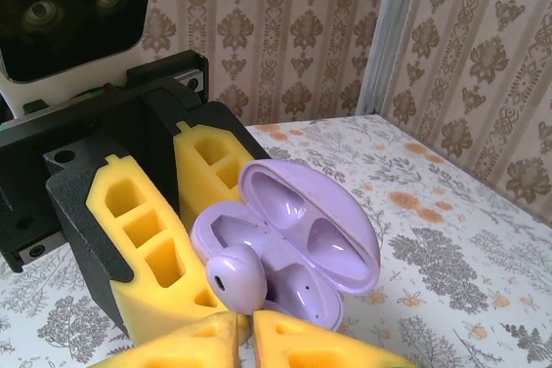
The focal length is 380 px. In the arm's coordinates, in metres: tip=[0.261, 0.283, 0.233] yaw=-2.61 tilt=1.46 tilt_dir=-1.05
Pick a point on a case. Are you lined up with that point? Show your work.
Case: at (312, 236)
Spot straight below the gripper: (247, 328)
Gap right in the image ≈ 0.016 m
Gap up in the image ≈ 0.017 m
Image right, in the arm's axes = (cos(yaw), sin(yaw)) = (cos(-2.61), sin(-2.61)) = (-0.862, -0.507)
Image up, in the arm's axes = (-sin(yaw), cos(yaw)) = (0.507, -0.862)
Move = gap right · image right + gap up · image up = 0.016 · (-0.862, -0.507) + 0.017 · (0.507, -0.862) = (-0.005, -0.023) m
Goal = tip + move = (0.261, 0.283) + (-0.005, -0.023) = (0.256, 0.260) m
Distance to move = √((-0.005)² + (-0.023)²) = 0.024 m
Lined up (within 0.02 m)? 0.024 ≥ 0.02, so no
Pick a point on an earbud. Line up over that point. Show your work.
Earbud: at (235, 275)
Spot straight below the gripper: (247, 328)
Gap right in the image ≈ -0.003 m
Gap up in the image ≈ 0.002 m
Image right, in the arm's axes = (cos(yaw), sin(yaw)) = (cos(-2.61), sin(-2.61)) = (-0.862, -0.507)
Image up, in the arm's axes = (-sin(yaw), cos(yaw)) = (0.507, -0.862)
Move = gap right · image right + gap up · image up = -0.003 · (-0.862, -0.507) + 0.002 · (0.507, -0.862) = (0.004, 0.000) m
Goal = tip + move = (0.261, 0.283) + (0.004, 0.000) = (0.265, 0.283) m
Distance to move = √(0.004² + 0.000²) = 0.004 m
Already lined up (within 0.02 m)? 0.004 < 0.02, so yes
